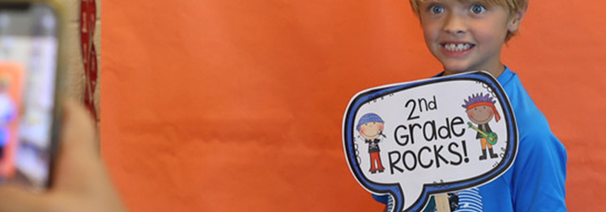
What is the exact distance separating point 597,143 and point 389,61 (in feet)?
0.97

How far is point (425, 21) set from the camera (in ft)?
4.39

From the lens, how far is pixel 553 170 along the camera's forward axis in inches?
49.9

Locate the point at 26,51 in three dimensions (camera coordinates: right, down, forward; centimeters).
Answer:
(-13, -3, 50)

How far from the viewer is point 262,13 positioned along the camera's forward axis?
1.40 metres

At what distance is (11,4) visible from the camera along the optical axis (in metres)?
0.51

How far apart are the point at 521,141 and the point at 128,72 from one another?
1.63ft

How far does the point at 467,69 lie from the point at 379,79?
164mm

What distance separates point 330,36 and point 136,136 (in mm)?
282

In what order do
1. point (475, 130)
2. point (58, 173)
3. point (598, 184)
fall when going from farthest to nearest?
point (598, 184)
point (475, 130)
point (58, 173)

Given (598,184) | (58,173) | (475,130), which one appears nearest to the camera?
(58,173)

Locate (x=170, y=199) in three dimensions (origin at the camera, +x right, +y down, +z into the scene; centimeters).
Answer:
(-17, 12, 142)

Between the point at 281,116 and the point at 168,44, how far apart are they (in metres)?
0.18

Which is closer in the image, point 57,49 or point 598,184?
point 57,49

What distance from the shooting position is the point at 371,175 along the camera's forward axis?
1273 millimetres

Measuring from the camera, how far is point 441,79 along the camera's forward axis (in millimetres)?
1257

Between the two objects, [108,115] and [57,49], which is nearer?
[57,49]

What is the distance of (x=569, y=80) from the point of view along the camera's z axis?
4.82ft

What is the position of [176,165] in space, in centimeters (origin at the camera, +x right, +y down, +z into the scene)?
(-16, 8, 141)

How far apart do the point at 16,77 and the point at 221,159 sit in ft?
3.07

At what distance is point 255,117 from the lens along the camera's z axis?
1.42 m

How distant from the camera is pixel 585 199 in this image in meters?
1.47
